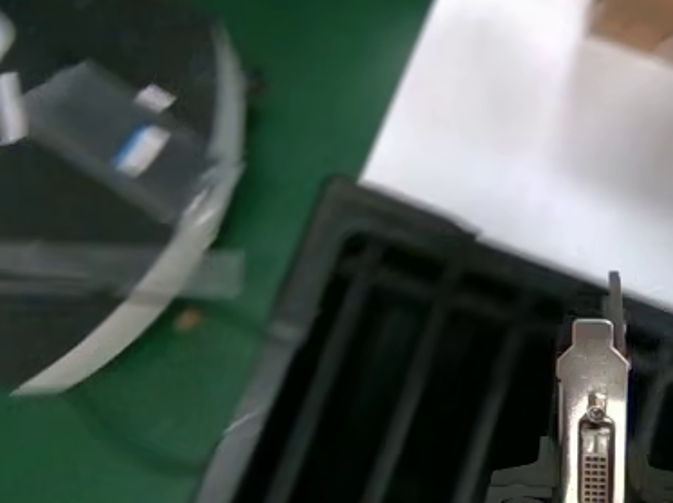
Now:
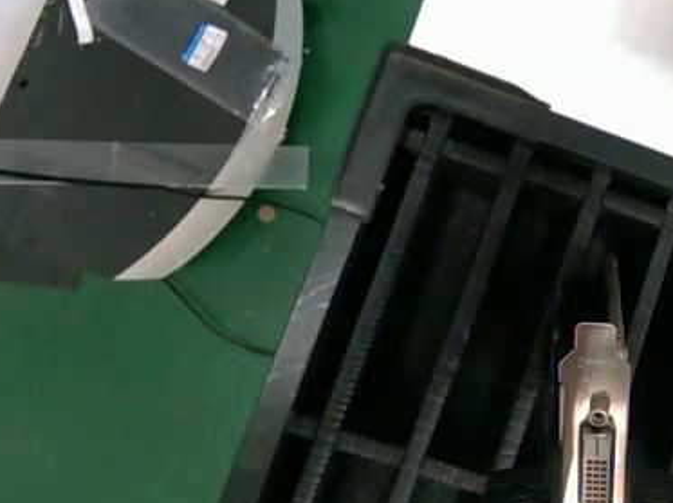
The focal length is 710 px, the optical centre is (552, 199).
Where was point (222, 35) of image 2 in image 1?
[161, 138]
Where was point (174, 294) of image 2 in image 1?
[76, 406]
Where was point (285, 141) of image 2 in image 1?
[217, 244]
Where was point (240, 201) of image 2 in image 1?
[162, 306]
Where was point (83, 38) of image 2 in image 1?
[13, 136]
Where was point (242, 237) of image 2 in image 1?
[159, 345]
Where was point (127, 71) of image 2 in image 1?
[55, 171]
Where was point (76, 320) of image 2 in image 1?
out of view
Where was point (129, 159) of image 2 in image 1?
[47, 262]
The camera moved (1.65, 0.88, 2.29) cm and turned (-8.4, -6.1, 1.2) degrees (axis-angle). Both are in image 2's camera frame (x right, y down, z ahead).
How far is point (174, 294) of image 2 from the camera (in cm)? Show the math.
Same point in image 1: (76, 406)
Lens distortion: too large to triangulate
Estimated depth ≈ 108.4 cm
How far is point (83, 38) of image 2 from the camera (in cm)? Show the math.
Same point in image 1: (13, 136)
Lens distortion: too large to triangulate
Estimated depth ≈ 85.5 cm
